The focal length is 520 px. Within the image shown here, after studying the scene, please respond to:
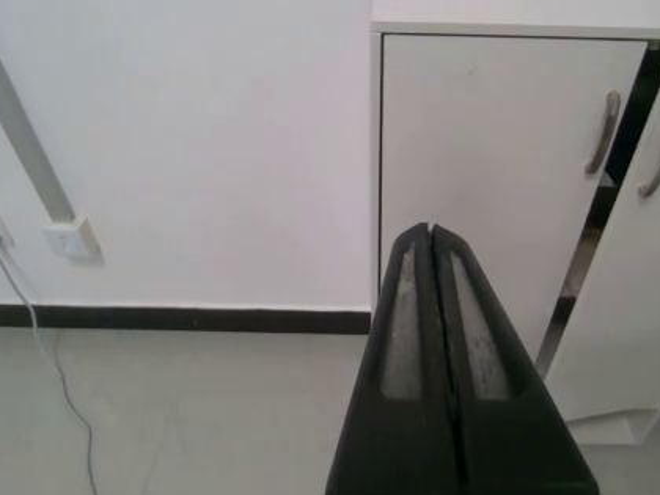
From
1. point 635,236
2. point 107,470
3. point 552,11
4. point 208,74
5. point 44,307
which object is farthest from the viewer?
point 44,307

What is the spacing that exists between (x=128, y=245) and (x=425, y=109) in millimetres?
781

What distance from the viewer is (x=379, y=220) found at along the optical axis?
631 millimetres

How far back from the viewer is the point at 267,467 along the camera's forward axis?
1016 millimetres

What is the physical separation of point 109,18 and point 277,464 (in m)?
0.820

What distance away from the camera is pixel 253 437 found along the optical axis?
1061 mm

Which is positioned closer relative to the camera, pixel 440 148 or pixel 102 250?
pixel 440 148

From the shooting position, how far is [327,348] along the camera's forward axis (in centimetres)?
120.7

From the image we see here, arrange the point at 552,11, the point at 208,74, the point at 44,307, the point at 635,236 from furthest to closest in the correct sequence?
1. the point at 44,307
2. the point at 208,74
3. the point at 635,236
4. the point at 552,11

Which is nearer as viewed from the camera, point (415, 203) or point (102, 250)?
point (415, 203)

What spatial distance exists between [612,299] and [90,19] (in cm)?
85.8

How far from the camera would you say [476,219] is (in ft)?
2.052

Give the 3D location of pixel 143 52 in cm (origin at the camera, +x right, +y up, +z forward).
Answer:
(-28.4, 29.9, 83.9)

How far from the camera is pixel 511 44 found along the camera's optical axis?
0.485m

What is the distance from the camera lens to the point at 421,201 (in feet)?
2.000

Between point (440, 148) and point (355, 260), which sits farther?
point (355, 260)

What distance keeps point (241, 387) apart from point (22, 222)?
0.544 m

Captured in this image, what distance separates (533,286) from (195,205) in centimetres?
64.4

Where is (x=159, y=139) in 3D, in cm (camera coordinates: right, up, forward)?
(-29.2, 18.7, 93.8)

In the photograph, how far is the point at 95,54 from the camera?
0.849 meters

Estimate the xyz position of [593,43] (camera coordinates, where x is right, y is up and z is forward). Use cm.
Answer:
(25.2, 19.7, 47.8)

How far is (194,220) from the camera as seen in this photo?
1.054 metres

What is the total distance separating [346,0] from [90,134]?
498 mm
